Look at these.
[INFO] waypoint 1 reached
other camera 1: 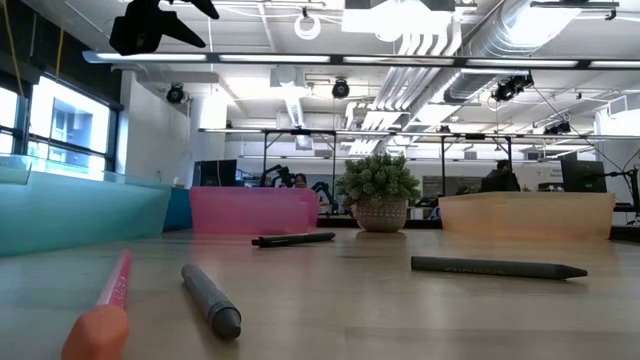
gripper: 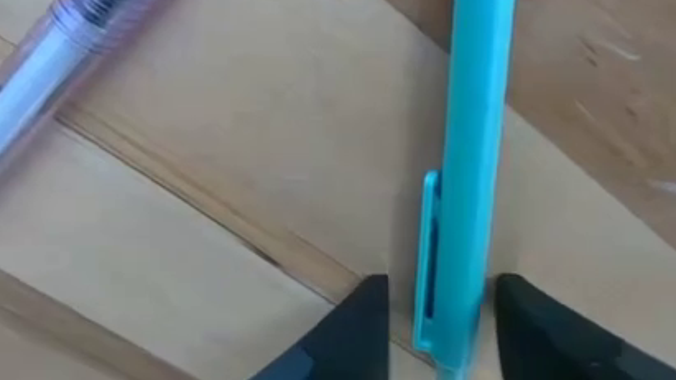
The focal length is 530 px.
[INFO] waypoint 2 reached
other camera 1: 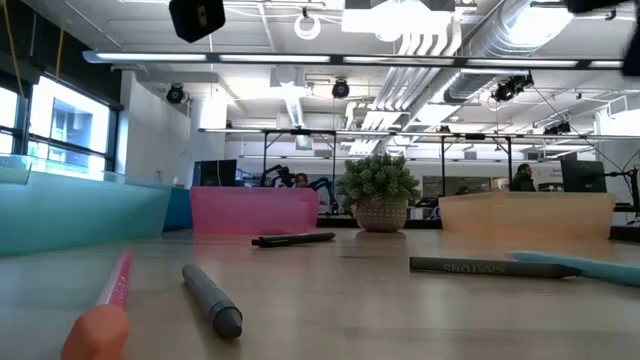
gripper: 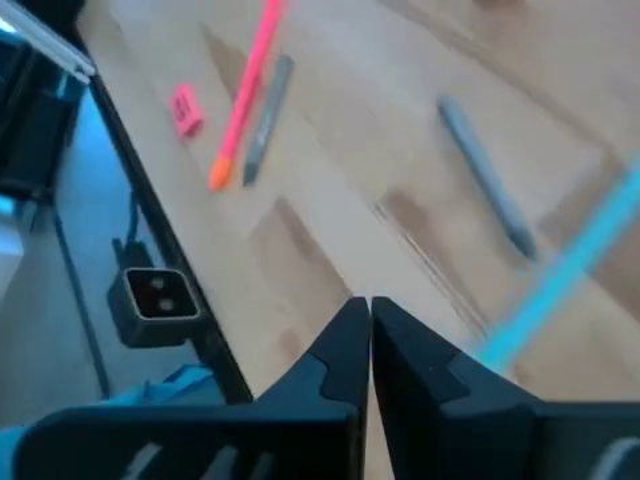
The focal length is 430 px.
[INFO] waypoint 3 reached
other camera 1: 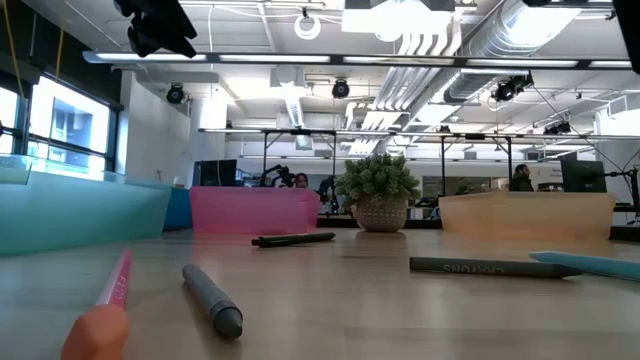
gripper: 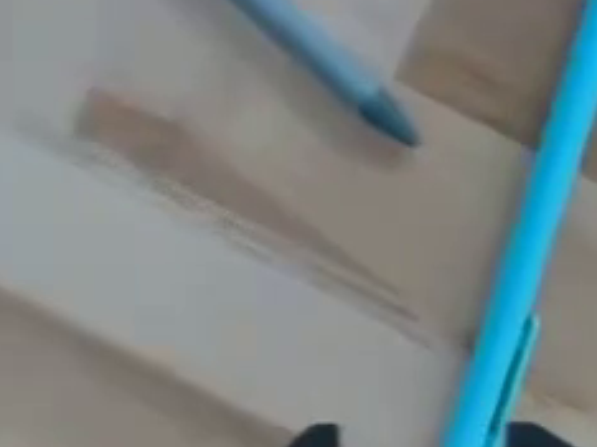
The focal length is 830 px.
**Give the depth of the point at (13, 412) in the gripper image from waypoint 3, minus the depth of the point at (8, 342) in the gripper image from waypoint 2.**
-2.430 m

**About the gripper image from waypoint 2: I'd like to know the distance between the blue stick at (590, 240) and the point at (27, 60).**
0.661 m

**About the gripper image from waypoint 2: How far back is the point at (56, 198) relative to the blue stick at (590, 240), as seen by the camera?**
2.362 m

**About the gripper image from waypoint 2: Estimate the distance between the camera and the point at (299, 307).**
0.253 m

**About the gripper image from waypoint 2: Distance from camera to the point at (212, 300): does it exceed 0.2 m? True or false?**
True

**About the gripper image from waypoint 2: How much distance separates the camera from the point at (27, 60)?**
0.557 m

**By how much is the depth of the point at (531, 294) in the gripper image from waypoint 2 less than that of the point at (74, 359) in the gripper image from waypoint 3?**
0.033 m

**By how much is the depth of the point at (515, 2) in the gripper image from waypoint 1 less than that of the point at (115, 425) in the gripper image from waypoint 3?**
0.132 m

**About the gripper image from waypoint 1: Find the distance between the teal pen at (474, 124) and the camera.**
0.083 m

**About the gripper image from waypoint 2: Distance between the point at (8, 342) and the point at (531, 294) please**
3.221 m

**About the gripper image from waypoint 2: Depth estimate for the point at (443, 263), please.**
0.205 m

